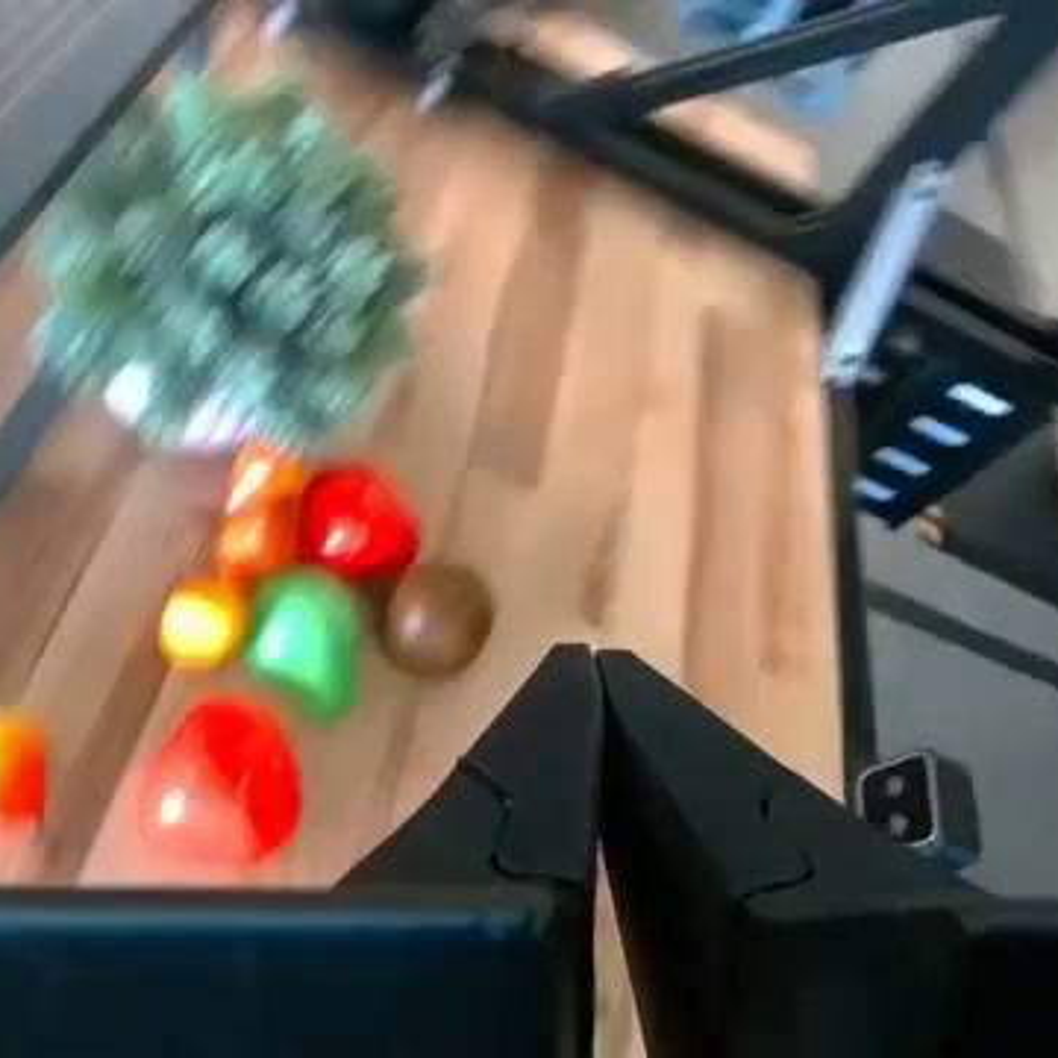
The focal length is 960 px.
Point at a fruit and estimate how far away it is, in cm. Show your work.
Position in the image: (310, 639)
Endpoints: (296, 704), (310, 570)
Apparent size = sqrt((310 - 296)^2 + (704 - 570)^2) = 135 px
Physical size ≈ 5.3 cm
Depth = focal length * physical size / apparent size = 960 * 5.3 / 135 = 37.7 cm
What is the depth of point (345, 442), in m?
0.452
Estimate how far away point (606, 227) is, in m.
0.633
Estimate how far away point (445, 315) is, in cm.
52.4
